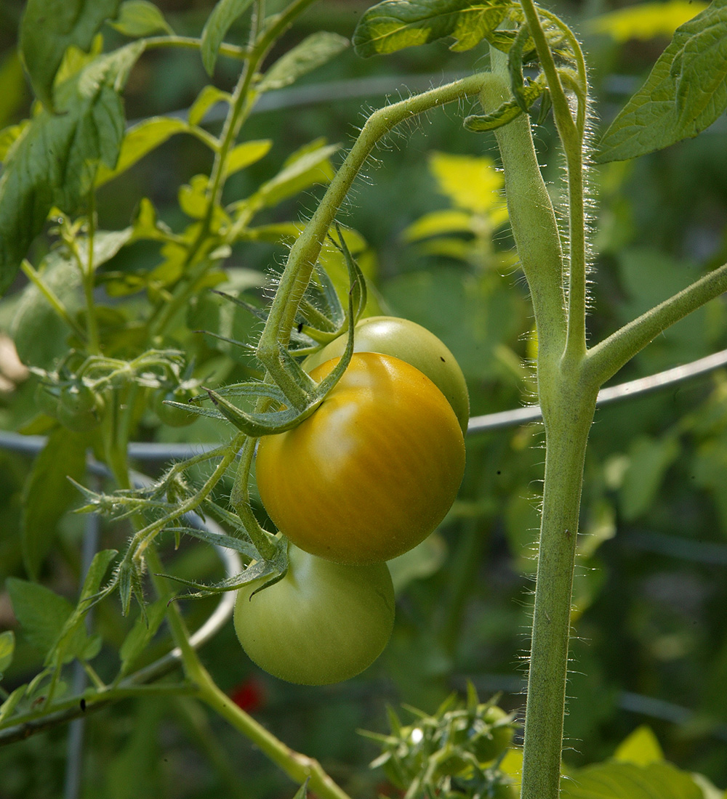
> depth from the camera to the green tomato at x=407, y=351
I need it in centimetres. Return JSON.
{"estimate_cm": 33.7}
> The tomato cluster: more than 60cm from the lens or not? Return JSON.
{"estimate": false}
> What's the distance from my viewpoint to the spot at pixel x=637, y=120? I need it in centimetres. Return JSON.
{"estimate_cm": 32.3}
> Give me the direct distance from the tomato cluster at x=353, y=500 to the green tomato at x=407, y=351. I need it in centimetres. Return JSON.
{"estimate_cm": 5.0}
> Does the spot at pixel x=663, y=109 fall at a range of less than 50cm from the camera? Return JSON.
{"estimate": true}
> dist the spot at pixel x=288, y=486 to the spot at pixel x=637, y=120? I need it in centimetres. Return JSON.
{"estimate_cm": 12.5}
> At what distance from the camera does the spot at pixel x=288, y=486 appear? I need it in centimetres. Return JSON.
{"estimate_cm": 30.6}
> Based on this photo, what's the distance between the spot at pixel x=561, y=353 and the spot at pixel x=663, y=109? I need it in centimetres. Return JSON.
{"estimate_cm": 6.6}
